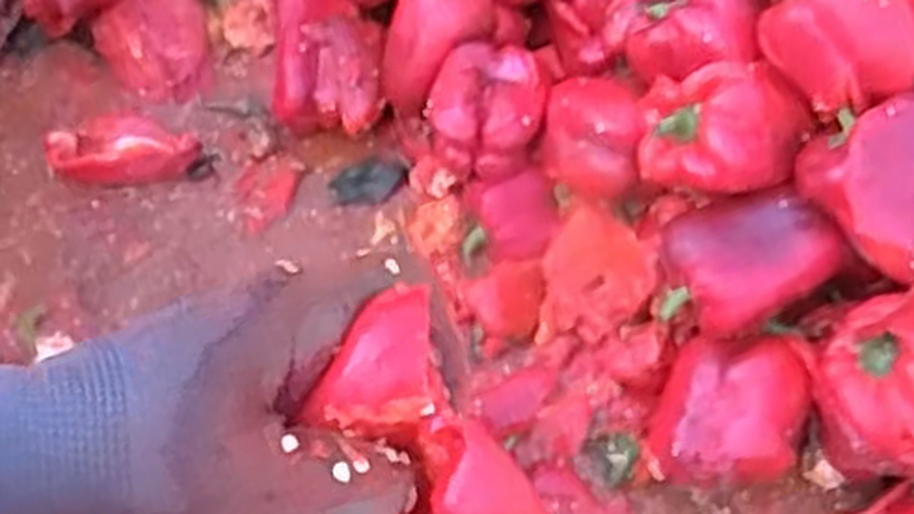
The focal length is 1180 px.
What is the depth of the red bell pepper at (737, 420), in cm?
74.6
